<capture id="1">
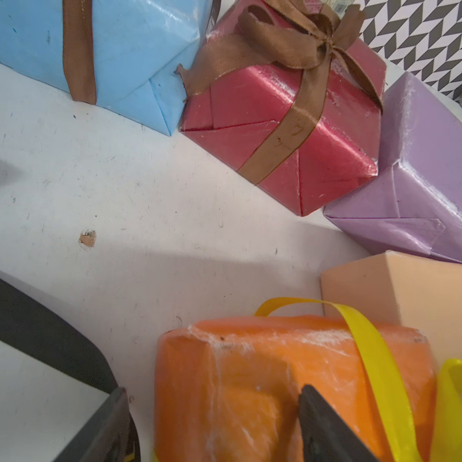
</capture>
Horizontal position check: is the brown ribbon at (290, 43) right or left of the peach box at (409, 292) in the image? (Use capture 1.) Left.
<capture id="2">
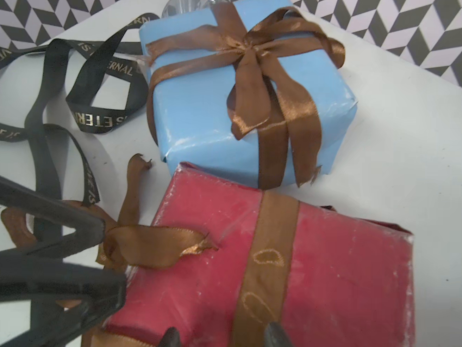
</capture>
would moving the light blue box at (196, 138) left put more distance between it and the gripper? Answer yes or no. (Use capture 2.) Yes.
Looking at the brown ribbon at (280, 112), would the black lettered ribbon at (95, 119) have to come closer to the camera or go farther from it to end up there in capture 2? Closer.
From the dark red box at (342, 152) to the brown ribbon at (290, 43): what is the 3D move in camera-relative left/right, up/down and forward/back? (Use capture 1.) 4.3 cm to the left, 5.2 cm up and 2.2 cm back.
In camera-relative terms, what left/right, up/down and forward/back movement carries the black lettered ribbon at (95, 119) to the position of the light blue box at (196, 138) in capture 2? 11.1 cm to the right, 4.4 cm down and 10.0 cm back.
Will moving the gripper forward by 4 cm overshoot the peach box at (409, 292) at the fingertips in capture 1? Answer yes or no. No.
